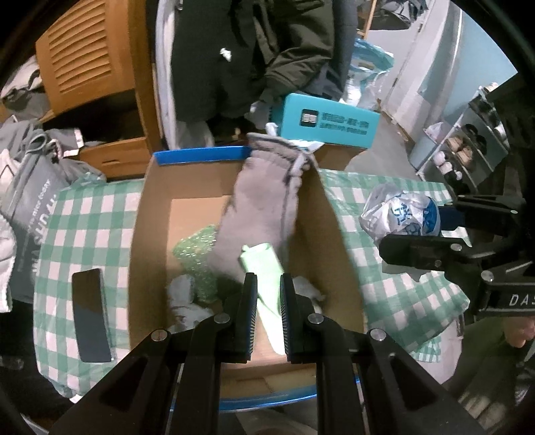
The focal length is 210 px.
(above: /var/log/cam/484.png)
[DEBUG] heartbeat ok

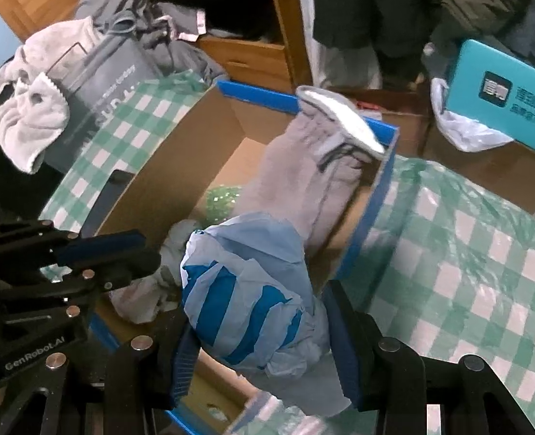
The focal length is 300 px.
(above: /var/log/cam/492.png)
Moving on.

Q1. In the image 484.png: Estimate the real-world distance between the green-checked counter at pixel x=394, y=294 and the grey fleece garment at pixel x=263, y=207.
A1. 30.0 centimetres

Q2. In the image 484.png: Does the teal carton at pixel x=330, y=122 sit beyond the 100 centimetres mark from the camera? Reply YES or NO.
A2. NO

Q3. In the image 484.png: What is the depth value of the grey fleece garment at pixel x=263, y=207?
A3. 25.1 centimetres

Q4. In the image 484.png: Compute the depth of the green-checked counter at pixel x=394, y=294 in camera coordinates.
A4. 31.9 centimetres

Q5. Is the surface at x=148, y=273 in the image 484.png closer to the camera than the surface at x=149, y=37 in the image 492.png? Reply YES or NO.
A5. YES

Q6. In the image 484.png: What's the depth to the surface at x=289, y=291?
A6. 10.1 centimetres

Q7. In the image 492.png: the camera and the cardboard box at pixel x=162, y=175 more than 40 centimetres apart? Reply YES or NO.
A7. NO

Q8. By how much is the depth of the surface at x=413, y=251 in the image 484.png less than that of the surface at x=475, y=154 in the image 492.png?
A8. 38.5 centimetres

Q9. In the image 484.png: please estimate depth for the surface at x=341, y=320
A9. 20.9 centimetres

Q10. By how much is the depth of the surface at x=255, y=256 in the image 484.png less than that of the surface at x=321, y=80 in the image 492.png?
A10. 47.6 centimetres

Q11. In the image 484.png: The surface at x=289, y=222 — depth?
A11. 27.2 centimetres

